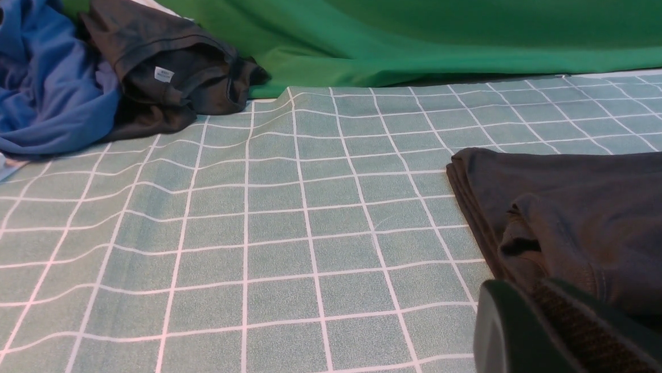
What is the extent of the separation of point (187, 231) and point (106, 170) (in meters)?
0.130

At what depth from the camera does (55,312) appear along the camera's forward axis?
32.5cm

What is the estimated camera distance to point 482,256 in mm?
365

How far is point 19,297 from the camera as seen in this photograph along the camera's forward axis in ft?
1.110

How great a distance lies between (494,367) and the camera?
0.102 meters

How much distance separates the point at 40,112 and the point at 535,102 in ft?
1.710

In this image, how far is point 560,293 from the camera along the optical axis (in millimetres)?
105

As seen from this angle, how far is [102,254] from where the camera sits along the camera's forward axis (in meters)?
0.368

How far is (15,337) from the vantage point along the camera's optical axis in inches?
12.19

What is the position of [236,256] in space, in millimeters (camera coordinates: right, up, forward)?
(-68, -51, 369)

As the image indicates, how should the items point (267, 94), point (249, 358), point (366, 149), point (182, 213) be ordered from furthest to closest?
point (267, 94) → point (366, 149) → point (182, 213) → point (249, 358)

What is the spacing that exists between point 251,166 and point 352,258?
0.153 meters

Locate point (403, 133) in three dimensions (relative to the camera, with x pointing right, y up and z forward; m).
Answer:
(0.073, 0.054, 0.520)

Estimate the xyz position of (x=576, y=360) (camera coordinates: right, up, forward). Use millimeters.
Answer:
(42, -30, 89)

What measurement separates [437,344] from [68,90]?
0.432 metres

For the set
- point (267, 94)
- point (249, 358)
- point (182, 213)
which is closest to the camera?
point (249, 358)

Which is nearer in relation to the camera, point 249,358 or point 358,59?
point 249,358

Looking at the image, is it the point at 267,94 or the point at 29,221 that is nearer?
the point at 29,221

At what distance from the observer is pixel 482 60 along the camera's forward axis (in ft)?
2.042

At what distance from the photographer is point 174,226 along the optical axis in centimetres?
40.0

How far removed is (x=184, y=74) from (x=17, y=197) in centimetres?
20.6

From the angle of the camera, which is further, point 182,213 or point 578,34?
point 578,34

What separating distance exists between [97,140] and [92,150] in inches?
0.61
